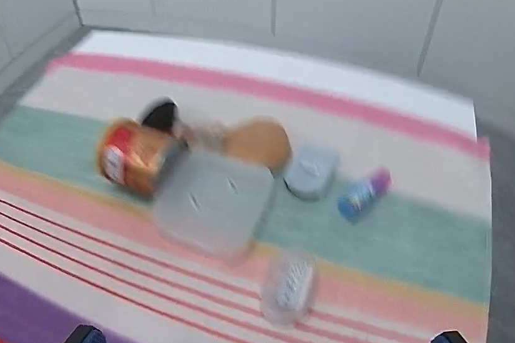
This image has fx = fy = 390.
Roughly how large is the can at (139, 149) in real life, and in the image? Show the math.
Actual span ≈ 5.2 cm
Edges: (121, 185), (150, 128)
Span in pixels = √((150 − 121)² + (185 − 128)²) = 64 px
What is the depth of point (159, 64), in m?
0.436
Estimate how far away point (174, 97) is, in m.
0.399
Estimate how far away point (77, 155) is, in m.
0.354
